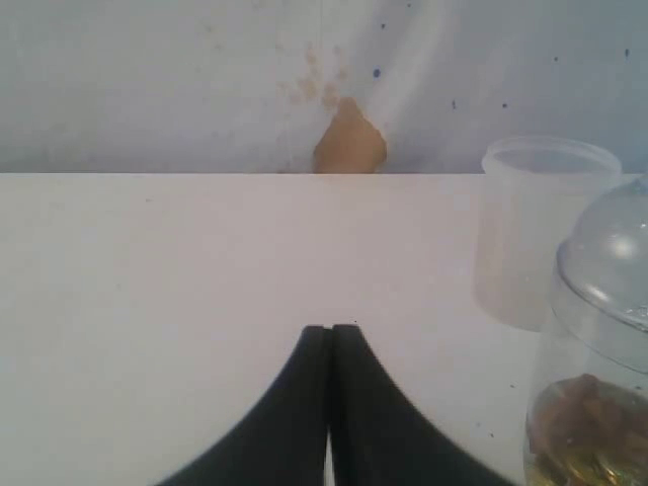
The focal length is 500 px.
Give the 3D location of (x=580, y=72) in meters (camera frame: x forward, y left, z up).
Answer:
(0.703, -0.361, 0.207)

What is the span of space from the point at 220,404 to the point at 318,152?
46.6 cm

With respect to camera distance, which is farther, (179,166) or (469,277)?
(179,166)

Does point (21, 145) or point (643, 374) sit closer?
point (643, 374)

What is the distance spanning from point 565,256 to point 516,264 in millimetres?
181

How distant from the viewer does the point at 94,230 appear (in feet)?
1.855

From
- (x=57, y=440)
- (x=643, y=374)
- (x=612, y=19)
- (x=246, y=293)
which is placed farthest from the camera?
(x=612, y=19)

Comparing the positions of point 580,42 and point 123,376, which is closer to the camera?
point 123,376

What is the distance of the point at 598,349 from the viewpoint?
0.204 m

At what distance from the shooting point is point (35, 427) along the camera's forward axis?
0.333 m

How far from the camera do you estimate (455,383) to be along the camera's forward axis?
367 millimetres

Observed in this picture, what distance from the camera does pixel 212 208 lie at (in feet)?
2.021

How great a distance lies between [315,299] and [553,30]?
504 mm

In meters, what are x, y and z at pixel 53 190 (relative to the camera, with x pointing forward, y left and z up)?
(0.659, 0.353, 0.039)

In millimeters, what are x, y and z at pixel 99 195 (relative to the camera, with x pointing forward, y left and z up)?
(647, 287, 32)

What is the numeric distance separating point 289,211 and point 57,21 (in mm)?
388

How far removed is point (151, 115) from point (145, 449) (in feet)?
1.669

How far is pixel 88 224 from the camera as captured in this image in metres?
0.577

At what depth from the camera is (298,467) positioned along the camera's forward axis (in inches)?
2.47

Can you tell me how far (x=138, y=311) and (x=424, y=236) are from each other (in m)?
0.307

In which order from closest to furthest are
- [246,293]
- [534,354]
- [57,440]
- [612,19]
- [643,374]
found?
[643,374] → [57,440] → [534,354] → [246,293] → [612,19]

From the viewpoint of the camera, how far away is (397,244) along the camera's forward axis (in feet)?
1.781

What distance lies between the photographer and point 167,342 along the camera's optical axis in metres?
0.404
